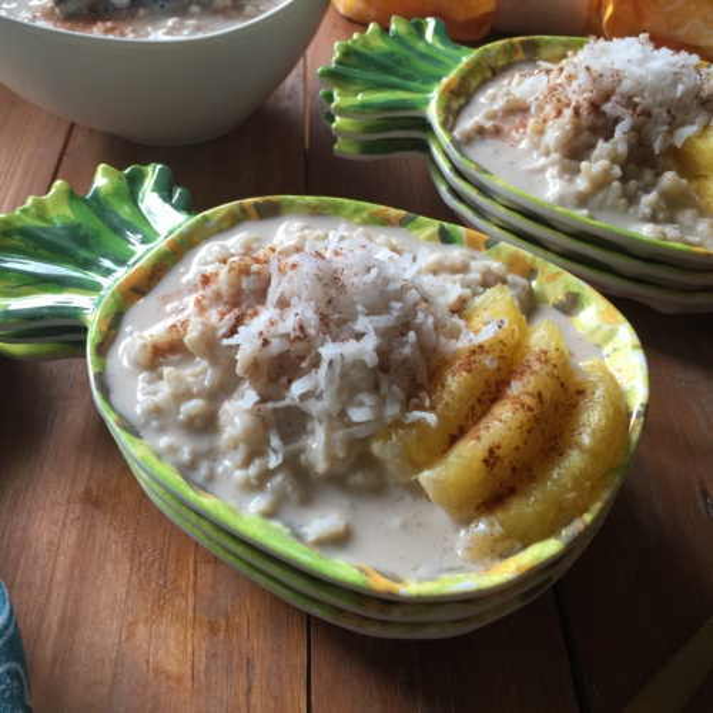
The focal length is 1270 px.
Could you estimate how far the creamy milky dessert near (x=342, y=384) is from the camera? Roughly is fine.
33 centimeters from the camera.
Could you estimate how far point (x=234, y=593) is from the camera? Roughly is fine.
34 centimeters from the camera.
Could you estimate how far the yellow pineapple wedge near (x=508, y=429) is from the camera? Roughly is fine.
32 centimeters from the camera.
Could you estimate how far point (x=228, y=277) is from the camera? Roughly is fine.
36 centimeters from the camera.
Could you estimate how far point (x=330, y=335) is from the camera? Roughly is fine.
34 centimeters from the camera.
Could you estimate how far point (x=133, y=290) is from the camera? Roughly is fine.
37 centimeters from the camera.
